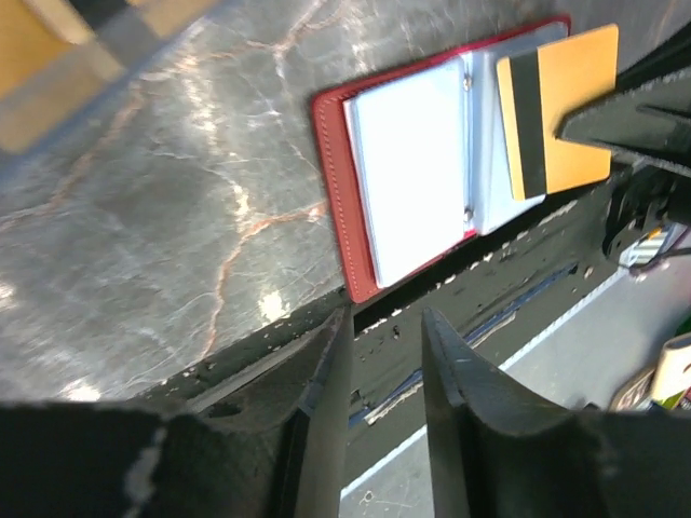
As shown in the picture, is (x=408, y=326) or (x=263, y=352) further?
(x=408, y=326)

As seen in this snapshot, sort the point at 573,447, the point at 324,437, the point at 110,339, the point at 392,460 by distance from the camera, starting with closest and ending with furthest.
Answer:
the point at 573,447 < the point at 324,437 < the point at 110,339 < the point at 392,460

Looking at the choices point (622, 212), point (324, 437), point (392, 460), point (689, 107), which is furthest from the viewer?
point (622, 212)

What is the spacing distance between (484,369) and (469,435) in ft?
0.11

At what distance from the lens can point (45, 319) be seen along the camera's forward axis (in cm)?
16.2

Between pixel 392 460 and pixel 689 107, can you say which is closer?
pixel 689 107

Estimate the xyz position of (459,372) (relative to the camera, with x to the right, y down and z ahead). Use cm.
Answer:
(2.3, 2.3, 9.1)

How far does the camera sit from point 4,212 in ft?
0.47

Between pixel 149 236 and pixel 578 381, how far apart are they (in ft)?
1.57

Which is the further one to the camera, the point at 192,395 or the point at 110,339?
the point at 192,395

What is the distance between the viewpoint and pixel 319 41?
0.562 feet

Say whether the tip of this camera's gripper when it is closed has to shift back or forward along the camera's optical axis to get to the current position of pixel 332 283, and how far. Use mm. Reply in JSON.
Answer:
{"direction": "forward", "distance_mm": 77}

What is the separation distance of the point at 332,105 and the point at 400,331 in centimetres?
14.1

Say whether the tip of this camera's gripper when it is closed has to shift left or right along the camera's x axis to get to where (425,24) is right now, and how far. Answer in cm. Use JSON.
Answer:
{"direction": "right", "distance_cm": 2.0}

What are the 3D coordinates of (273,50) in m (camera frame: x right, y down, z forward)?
(-0.024, -0.072, 0.164)

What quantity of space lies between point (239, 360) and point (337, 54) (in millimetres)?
136

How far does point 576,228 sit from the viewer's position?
342mm

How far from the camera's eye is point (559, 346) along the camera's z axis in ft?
1.37

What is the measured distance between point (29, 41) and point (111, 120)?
3.5cm

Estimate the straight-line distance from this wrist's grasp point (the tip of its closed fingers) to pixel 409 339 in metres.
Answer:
0.14

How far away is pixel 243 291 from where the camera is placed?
200 millimetres

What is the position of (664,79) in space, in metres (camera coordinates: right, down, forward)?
(0.143, -0.081, 0.195)

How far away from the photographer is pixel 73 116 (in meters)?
0.14

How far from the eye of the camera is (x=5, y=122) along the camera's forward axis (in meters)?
0.13

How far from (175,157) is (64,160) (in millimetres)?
31

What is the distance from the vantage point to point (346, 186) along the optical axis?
202mm

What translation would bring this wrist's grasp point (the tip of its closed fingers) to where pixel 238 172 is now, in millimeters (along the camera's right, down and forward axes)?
(-52, -51, 27)
